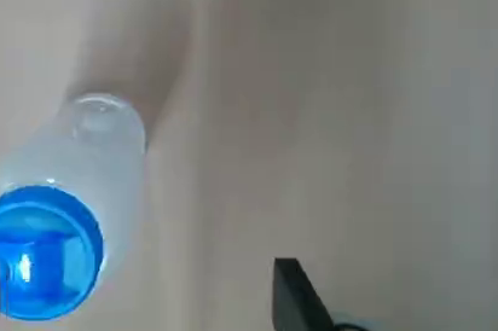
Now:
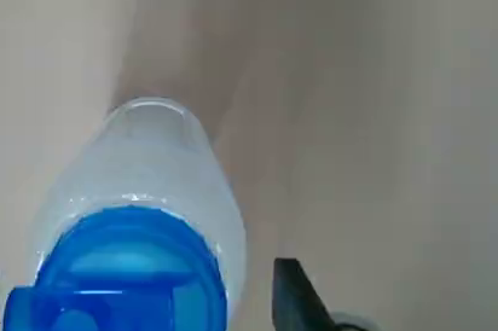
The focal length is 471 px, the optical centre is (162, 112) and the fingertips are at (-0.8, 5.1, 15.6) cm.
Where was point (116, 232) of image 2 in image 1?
[28, 202]
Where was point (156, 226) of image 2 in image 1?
[54, 199]
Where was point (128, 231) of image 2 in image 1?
[36, 202]
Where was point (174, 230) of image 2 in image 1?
[67, 202]
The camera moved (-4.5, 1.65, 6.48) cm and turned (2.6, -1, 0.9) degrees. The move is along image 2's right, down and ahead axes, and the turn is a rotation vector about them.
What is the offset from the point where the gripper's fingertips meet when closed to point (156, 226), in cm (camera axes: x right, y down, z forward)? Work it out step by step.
In image 1: (54, 199)
Lens distortion: small
Corrected for the turn = (54, 199) rotated by (-2.6, 1, -0.9) degrees = (63, 223)
Disparity in x = 63 - 156 = -93 px
Pixels from centre = 63 - 162 = -99 px
Depth = (focal length * move right - pixels from centre * move ahead) / disparity = (471 * (-4.5) - (-99) * 6.48) / (-93) = (-2119.5 - (-641.52)) / (-93) = -1477.98 / (-93) = 15.9 cm
Right of the camera = (x - centre x) * depth / focal length = (156 - 162) * 15.9 / 471 = -0.2 cm
Down from the camera = (y - centre y) * depth / focal length = (226 - 112) * 15.9 / 471 = 3.8 cm
From the fingertips = (right, down, depth) - fingertips = (-0.2, 3.8, 15.9) - (-0.8, 5.1, 15.6) = (0.6, -1.3, 0.3) cm
Is that point where the fingertips would close? maybe
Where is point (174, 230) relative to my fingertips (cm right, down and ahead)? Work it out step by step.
In image 1: (67, 202)
Lens distortion: small
Corrected for the turn = (67, 202) rotated by (-2.6, 1, -0.9) degrees = (76, 225)
Disparity in x = 76 - 174 = -98 px
Pixels from centre = 76 - 162 = -86 px
Depth = (focal length * move right - pixels from centre * move ahead) / disparity = (471 * (-4.5) - (-86) * 6.48) / (-98) = (-2119.5 - (-557.28)) / (-98) = -1562.22 / (-98) = 15.9 cm
Right of the camera = (x - centre x) * depth / focal length = (174 - 162) * 15.9 / 471 = 0.4 cm
Down from the camera = (y - centre y) * depth / focal length = (230 - 112) * 15.9 / 471 = 4.0 cm
From the fingertips = (right, down, depth) - fingertips = (0.4, 4.0, 15.9) - (-0.8, 5.1, 15.6) = (1.2, -1.1, 0.3) cm
Is that point where the fingertips would close? maybe
